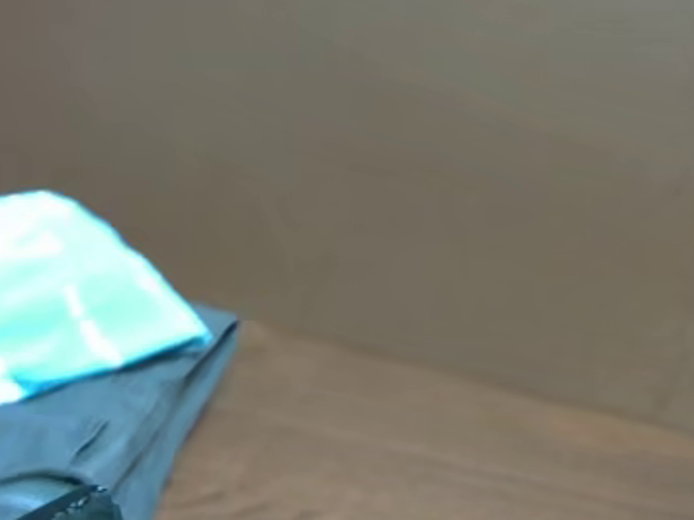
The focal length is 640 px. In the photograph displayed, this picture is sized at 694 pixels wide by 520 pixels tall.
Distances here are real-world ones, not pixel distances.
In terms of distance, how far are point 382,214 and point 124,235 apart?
24.0cm

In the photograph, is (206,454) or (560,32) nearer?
(206,454)

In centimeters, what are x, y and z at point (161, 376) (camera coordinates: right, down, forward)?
(-10.4, 6.7, 37.3)

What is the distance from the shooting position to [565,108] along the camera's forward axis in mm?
547

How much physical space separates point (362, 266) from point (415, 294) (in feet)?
0.193

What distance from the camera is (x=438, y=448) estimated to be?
1.677 feet

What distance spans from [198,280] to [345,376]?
0.557 ft

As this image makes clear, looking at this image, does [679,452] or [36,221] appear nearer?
[36,221]

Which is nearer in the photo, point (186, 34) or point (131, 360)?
point (131, 360)

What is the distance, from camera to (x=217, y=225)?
0.608 metres

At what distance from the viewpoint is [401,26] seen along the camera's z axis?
53.4cm

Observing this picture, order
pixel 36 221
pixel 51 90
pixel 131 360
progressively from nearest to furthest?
pixel 131 360 → pixel 36 221 → pixel 51 90

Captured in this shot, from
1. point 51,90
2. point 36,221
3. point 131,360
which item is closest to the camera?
point 131,360

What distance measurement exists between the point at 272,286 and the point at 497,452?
263mm

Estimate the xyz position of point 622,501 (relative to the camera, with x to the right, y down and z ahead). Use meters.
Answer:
(0.233, 0.205, 0.503)

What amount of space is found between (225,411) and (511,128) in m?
0.338

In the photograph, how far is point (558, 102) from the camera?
0.547 meters

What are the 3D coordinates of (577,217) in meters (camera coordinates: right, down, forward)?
(0.218, -0.040, 0.583)

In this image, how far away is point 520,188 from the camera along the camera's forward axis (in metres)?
0.576

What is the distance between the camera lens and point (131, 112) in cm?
57.6

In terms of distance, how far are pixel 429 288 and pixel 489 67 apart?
21.1 centimetres

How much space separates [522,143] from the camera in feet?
1.842

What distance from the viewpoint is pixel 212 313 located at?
48.6cm
